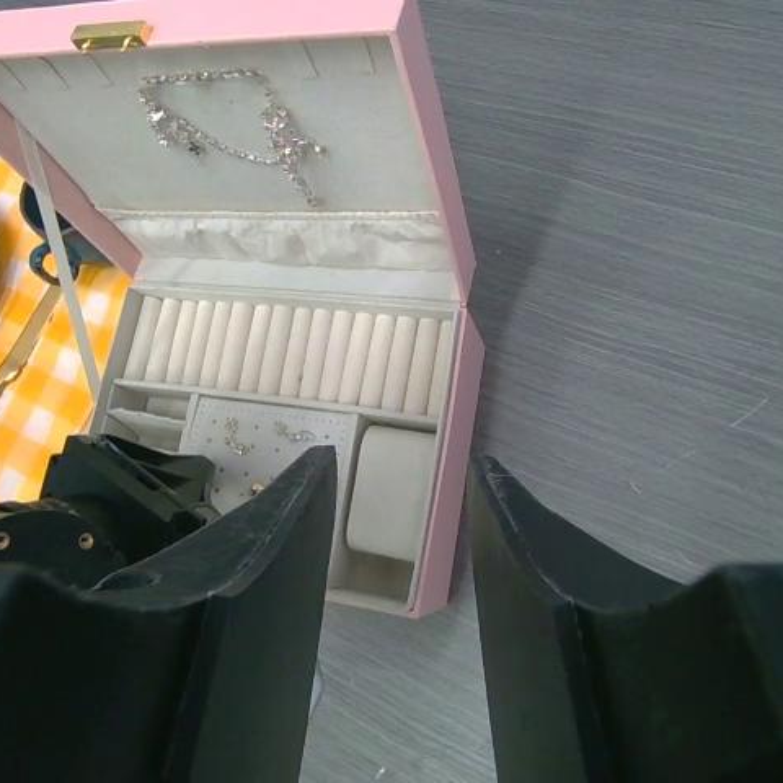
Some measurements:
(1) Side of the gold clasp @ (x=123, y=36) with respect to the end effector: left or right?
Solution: left
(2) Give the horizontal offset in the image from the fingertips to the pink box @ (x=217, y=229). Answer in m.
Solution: left 0.108
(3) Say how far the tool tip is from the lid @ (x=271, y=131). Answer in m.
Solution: 0.195
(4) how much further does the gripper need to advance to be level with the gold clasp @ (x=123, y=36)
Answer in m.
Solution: 0.166
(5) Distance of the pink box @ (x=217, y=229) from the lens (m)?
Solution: 0.363
